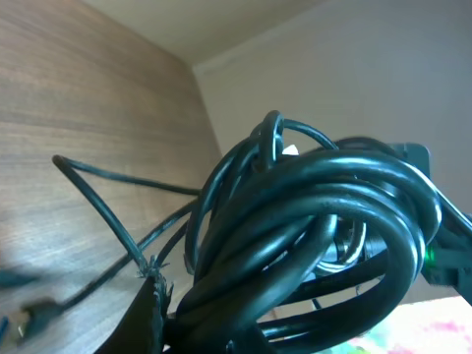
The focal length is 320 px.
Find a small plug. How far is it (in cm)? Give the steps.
Location: (25, 324)
Edges: (18, 312), (32, 337)
Apparent span = √((32 − 18)² + (337 − 312)²) = 29 px
Actual span ≈ 2.6 cm
Distance from the camera = focal length × actual span / apparent span = 320 × 2.6 / 29 = 28.7 cm
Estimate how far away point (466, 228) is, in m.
0.256
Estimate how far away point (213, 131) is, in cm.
92.5
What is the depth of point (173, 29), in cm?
70.4
